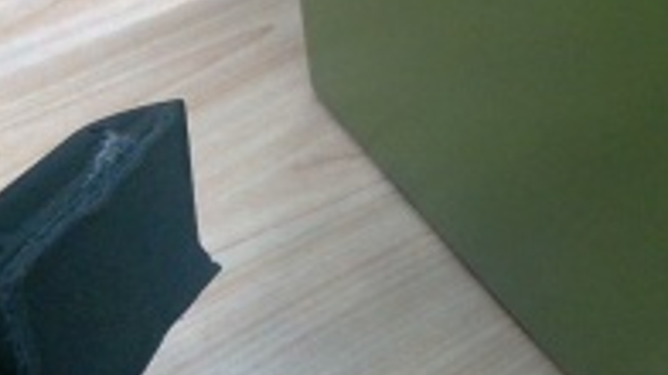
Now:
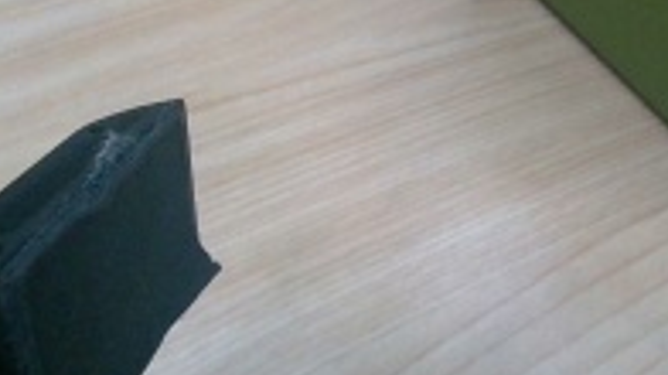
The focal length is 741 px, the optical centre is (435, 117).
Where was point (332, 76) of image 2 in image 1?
hidden
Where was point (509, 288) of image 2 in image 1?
out of view
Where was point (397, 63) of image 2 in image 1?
hidden
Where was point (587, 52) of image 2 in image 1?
[429, 229]
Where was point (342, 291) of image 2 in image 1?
out of view
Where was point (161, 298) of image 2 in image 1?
on the gripper
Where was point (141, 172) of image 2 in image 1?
on the gripper
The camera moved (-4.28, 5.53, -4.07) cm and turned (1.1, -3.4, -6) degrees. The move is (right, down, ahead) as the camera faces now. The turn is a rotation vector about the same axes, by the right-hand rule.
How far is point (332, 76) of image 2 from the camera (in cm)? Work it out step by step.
Match in image 1: hidden, so can't triangulate
Depth by eye ~ 22.5 cm
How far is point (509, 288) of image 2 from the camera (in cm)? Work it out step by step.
Match in image 1: out of view, so can't triangulate
Depth by eye ~ 18.2 cm
